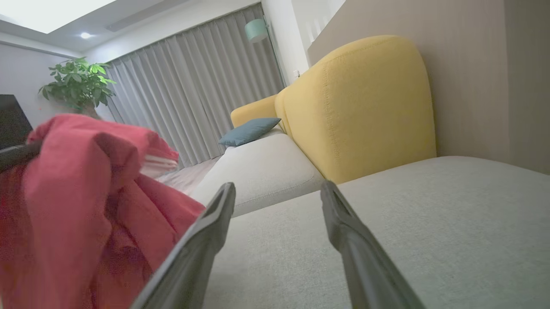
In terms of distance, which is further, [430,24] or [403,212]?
[430,24]

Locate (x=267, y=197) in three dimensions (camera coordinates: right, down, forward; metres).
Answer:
(-0.024, 0.082, 0.669)

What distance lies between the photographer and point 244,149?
4.774ft

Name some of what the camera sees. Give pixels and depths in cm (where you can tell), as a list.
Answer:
- potted plant (77,83): 260.3 cm
- grey sofa seat (387,222): 30.7 cm
- garment (77,192)

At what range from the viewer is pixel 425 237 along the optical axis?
0.860 feet

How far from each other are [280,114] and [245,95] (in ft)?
6.342

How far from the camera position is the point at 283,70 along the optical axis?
3.054m

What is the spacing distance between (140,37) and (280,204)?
13.285 ft

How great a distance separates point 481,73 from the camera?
42.4 cm

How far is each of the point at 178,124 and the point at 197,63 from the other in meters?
1.040

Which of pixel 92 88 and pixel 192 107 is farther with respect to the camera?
pixel 192 107

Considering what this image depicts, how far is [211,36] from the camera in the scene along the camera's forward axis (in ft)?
10.845

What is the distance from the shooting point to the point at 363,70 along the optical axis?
52.1 centimetres

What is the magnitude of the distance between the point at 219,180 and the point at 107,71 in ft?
12.876

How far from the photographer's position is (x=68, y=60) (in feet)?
9.669

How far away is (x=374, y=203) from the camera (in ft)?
1.190

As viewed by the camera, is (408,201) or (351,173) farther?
(351,173)

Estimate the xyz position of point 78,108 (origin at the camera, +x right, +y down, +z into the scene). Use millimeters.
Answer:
(-2718, -878, 2824)
